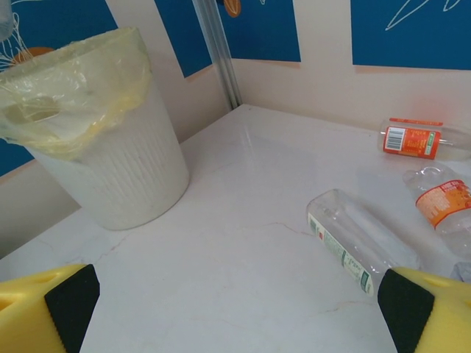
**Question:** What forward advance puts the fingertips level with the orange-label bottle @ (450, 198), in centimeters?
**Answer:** Close to 22.5 centimeters.

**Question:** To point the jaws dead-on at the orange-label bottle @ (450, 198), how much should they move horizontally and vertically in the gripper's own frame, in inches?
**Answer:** It's 10.0 inches to the right and 4.1 inches down.

